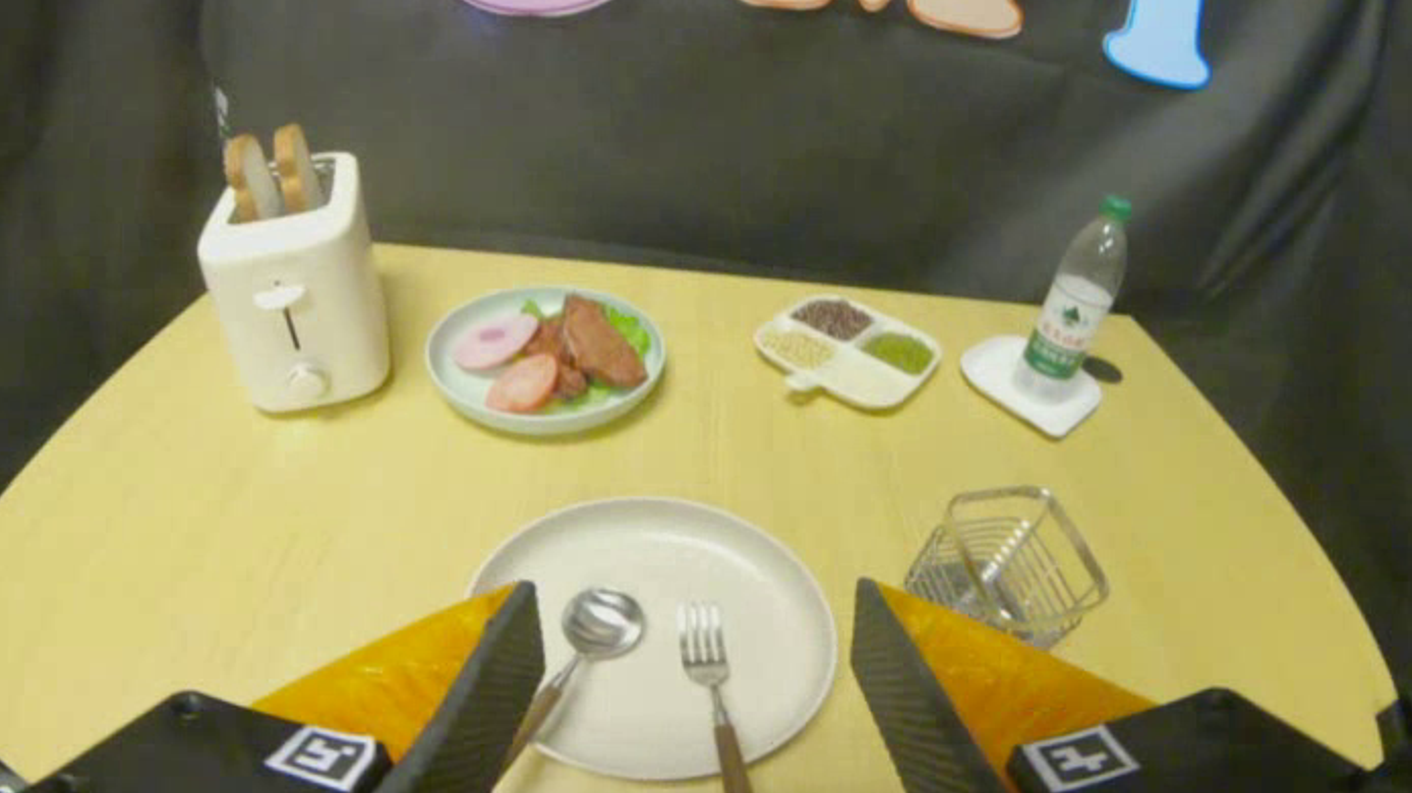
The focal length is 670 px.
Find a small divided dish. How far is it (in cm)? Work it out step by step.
Pixel: (847, 354)
Opposite edges: (763, 325), (925, 379)
Span in the image = sqrt((925 - 763)**2 + (379 - 325)**2) = 171 px
Real span ~ 17.1 cm
Depth = focal length * real span / span in the image = 670 * 17.1 / 171 = 67.0 cm
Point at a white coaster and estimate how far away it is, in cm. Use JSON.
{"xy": [1030, 389], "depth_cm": 60.4}
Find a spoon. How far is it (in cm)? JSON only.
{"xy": [589, 639], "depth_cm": 31.7}
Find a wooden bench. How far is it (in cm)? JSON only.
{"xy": [218, 529], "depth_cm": 33.9}
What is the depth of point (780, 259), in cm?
83.6
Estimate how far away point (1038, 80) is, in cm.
68.6
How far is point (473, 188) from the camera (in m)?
0.773
